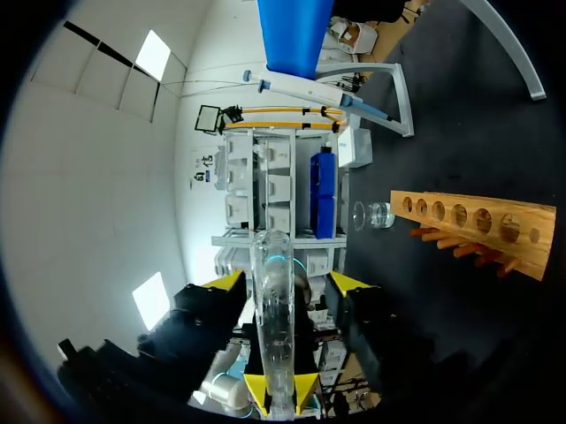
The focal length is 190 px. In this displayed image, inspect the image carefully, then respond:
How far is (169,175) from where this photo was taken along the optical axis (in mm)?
2219

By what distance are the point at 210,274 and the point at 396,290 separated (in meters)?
2.722

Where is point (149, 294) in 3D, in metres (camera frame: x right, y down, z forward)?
(-1.635, 1.056, 1.592)

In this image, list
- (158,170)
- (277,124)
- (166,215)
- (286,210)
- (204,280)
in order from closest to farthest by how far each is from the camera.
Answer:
(277,124)
(286,210)
(158,170)
(166,215)
(204,280)

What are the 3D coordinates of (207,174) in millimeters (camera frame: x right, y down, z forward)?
(-1067, -428, 2327)

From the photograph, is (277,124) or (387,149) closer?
(387,149)

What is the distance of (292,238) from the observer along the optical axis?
6.059ft

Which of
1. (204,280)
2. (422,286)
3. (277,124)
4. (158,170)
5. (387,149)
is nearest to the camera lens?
(422,286)

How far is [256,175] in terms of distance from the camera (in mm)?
2133

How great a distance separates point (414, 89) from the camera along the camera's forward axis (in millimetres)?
237

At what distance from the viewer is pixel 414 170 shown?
288 millimetres

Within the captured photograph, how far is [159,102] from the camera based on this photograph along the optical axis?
5.643 feet

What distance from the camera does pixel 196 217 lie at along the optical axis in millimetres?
2403

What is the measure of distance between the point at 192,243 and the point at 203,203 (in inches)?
25.15

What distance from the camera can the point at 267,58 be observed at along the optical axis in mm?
192

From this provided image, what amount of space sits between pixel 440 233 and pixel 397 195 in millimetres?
84

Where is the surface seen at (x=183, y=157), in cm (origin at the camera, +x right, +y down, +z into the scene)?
(-146.7, -69.1, 229.9)

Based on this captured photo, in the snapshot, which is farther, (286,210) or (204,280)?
(204,280)

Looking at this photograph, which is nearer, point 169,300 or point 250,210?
point 250,210

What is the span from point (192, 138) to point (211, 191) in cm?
83.0

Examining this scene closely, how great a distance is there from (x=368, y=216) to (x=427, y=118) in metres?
0.232

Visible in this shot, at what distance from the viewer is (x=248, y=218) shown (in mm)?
1844

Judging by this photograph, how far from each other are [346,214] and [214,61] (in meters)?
2.985
